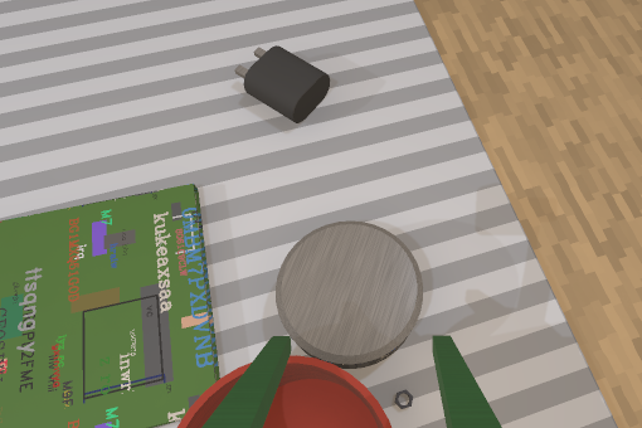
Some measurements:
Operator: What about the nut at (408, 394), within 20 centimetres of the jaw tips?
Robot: yes
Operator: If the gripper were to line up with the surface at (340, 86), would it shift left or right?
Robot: left
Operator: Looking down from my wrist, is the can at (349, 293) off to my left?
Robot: yes
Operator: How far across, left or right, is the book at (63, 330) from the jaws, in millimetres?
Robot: left 180 millimetres
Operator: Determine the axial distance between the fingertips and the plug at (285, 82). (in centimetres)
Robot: 18.1 centimetres
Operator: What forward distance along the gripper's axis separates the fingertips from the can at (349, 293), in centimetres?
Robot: 7.7 centimetres
